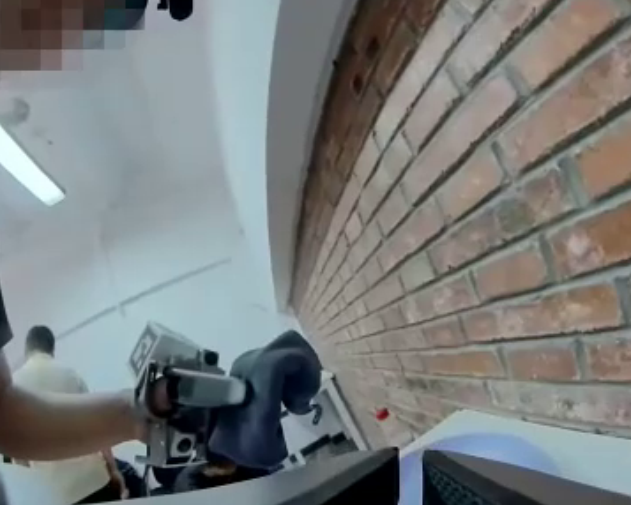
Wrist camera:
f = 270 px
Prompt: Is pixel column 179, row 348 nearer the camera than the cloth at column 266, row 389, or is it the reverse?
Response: The cloth at column 266, row 389 is closer.

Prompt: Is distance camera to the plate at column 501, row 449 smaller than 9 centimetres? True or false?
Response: False.

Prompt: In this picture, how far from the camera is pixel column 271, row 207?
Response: It's about 90.5 centimetres away.

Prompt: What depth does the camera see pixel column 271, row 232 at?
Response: Close to 106.7 centimetres.

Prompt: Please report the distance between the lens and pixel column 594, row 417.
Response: Looks like 14.3 centimetres.

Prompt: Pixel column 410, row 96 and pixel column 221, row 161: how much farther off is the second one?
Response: Close to 273.8 centimetres.

